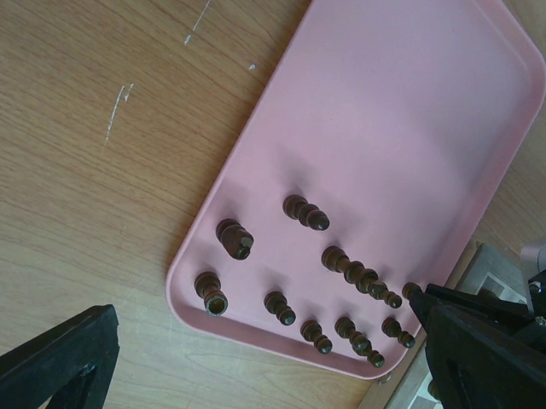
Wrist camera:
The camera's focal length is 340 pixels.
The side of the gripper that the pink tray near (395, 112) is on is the right.
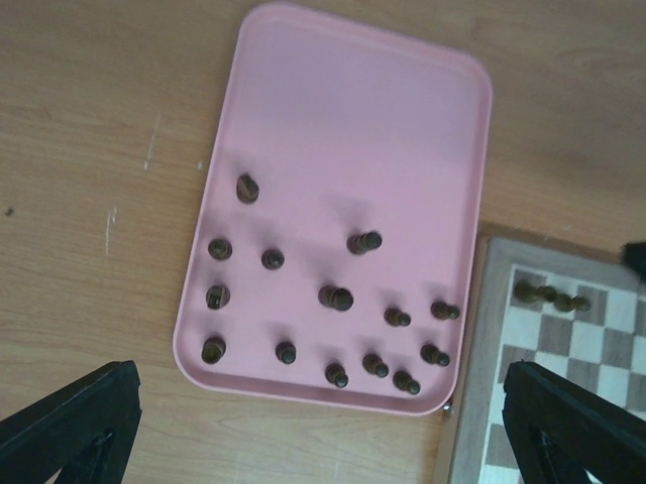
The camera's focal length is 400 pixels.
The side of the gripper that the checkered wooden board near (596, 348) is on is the right.
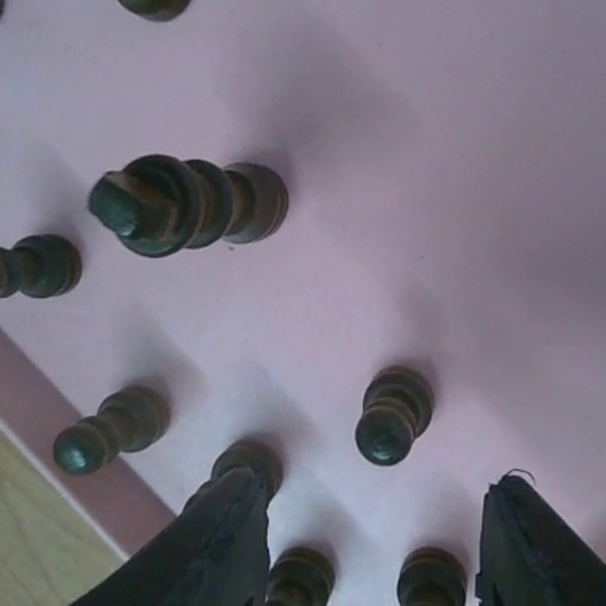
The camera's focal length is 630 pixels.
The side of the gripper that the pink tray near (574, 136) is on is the right.
